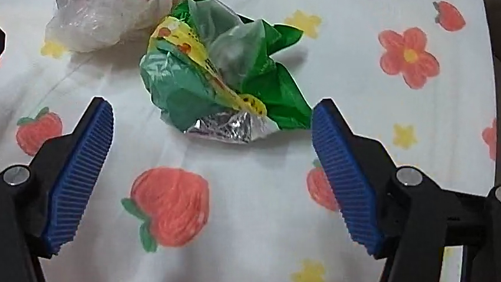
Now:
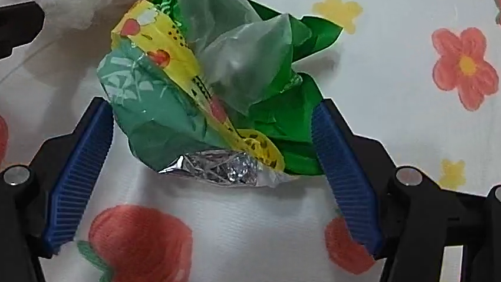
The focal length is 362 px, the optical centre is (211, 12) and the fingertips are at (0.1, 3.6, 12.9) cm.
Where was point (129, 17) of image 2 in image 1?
[162, 26]
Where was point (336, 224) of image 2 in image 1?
[315, 173]
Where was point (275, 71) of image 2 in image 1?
[256, 56]
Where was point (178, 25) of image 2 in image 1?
[193, 29]
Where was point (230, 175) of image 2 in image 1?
[233, 132]
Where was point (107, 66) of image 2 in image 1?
[147, 60]
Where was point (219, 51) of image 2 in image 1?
[220, 45]
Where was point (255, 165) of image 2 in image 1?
[250, 121]
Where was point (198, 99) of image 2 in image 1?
[210, 72]
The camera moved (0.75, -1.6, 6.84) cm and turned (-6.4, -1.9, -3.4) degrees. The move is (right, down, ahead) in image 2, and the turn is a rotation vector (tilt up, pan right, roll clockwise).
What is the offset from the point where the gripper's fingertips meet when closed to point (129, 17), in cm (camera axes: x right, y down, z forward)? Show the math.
Same point in image 1: (162, 26)
Lens distortion: small
With the camera's turn undone = (162, 26) rotated by (6.4, 1.9, 3.4) degrees = (175, -17)
Parallax in x = 175 − 129 = 46 px
Pixels from centre = 175 − 211 = -36 px
Depth = (focal length × move right − pixels from centre × move ahead) / parallax = (362 × 0.75 − (-36) × 6.84) / 46 = (271.5 − (-246.24)) / 46 = 517.74 / 46 = 11.3 cm
Right of the camera = (x − centre x) × depth / focal length = (129 − 211) × 11.3 / 362 = -2.6 cm
Down from the camera = (y − centre y) × depth / focal length = (17 − 12) × 11.3 / 362 = 0.2 cm
Offset = (right, down, depth) − fingertips = (-2.6, 0.2, 11.3) − (0.1, 3.6, 12.9) = (-2.7, -3.4, -1.6) cm
If I closed now, would that point be between the fingertips? no
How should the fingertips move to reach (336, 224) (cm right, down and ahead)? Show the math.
Same point in image 1: (315, 173)
Lens distortion: too large to triangulate
Depth by eye ≈ 13.1 cm
Right of the camera ≈ 5.5 cm
Down from the camera ≈ 9.2 cm
Offset = (right, down, depth) − fingertips = (5.5, 9.2, 13.1) − (0.1, 3.6, 12.9) = (5.4, 5.6, 0.2) cm
If I closed now, would that point be between the fingertips? no
